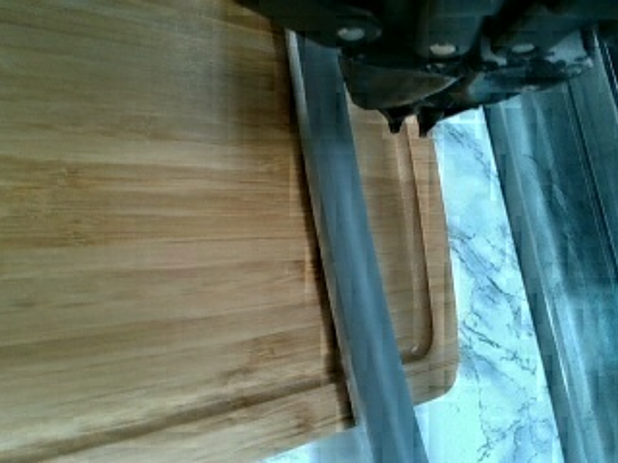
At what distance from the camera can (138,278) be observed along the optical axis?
154 mm

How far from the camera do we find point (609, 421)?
301mm

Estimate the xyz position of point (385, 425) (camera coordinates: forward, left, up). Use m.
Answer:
(0.178, -0.023, -0.058)

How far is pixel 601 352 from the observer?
30.5 centimetres

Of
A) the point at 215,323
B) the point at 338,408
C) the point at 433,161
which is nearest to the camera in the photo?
the point at 215,323

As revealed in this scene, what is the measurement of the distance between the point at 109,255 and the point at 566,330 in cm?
24.7

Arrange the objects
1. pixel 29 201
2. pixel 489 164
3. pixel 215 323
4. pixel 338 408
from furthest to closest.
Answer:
pixel 489 164, pixel 338 408, pixel 215 323, pixel 29 201

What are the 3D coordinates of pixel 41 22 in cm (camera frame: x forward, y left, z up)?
(15.3, 6.9, 5.4)

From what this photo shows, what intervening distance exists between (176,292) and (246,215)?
0.110ft

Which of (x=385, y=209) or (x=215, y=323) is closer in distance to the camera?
(x=215, y=323)

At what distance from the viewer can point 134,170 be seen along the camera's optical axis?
0.160 metres

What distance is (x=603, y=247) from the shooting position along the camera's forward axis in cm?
30.7

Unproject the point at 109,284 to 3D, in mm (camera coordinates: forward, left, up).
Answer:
(149, 50, -13)

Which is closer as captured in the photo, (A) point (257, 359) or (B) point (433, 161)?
(A) point (257, 359)

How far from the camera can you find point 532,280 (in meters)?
0.309

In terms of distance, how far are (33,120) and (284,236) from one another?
0.078 m

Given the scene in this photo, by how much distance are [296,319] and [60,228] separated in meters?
0.074

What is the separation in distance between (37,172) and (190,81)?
55mm

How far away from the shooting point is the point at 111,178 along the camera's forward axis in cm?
15.6

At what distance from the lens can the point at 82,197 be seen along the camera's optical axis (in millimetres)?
149

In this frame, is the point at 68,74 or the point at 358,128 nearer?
the point at 68,74

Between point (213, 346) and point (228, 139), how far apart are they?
6.3 centimetres

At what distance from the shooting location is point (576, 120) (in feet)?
1.030
